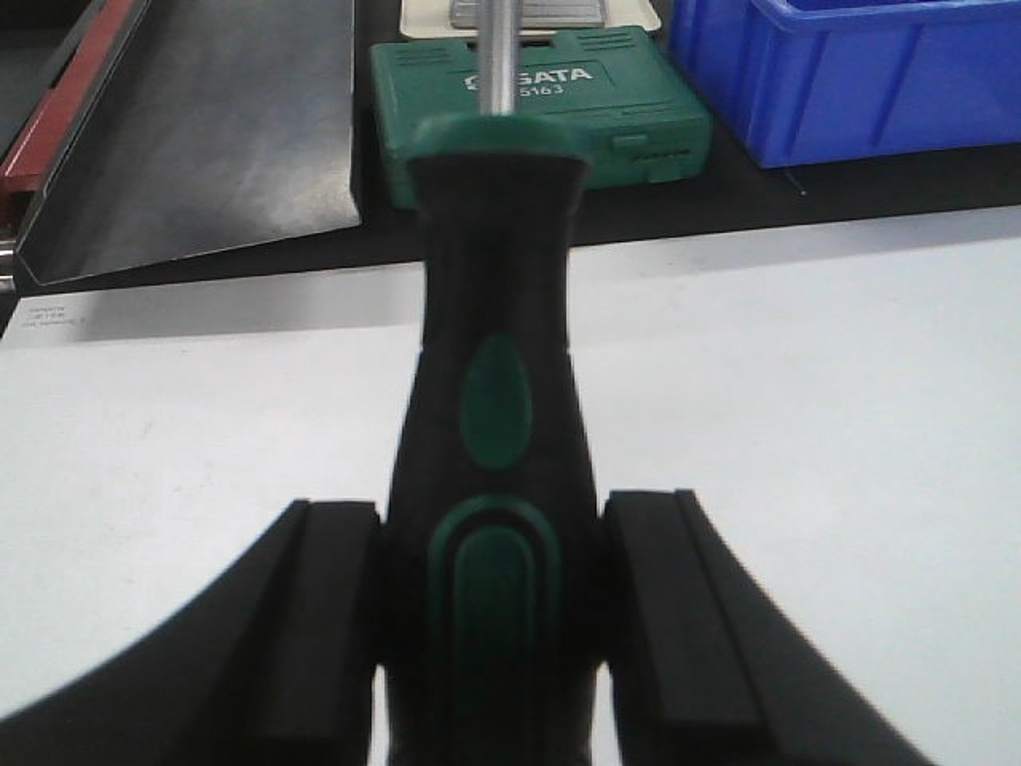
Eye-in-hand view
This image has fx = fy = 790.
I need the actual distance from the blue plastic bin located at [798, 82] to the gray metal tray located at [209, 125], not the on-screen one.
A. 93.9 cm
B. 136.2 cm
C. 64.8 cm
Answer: C
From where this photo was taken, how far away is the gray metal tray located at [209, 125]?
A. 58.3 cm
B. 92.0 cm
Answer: B
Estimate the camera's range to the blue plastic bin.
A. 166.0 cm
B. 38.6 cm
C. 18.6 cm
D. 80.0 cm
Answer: D
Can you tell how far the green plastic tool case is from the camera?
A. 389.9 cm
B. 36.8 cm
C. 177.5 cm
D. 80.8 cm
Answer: D
